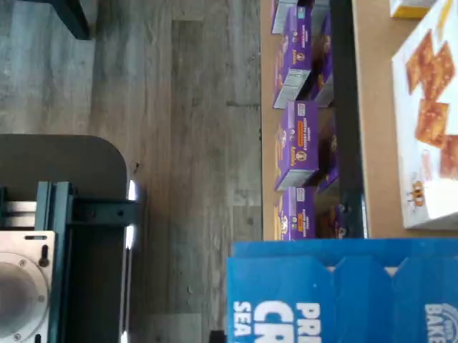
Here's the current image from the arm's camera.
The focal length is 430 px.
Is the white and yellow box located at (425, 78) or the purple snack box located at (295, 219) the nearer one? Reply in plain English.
The white and yellow box, I think.
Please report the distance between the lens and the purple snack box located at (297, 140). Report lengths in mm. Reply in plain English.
I'd say 808 mm.
